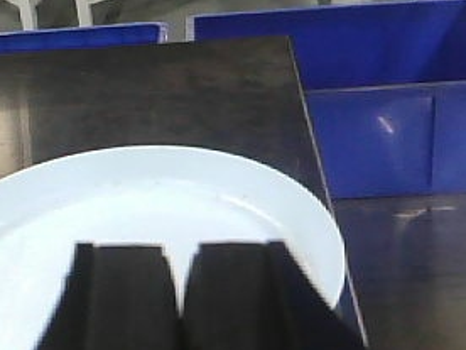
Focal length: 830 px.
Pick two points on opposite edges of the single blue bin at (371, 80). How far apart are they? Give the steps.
Physical size ~ 28.8 cm
Edges: (368, 3), (377, 196)
Size in the image = sqrt((377 - 368)**2 + (196 - 3)**2) = 193 px
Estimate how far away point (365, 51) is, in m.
1.27
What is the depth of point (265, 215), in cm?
38.7
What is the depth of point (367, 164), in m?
1.13
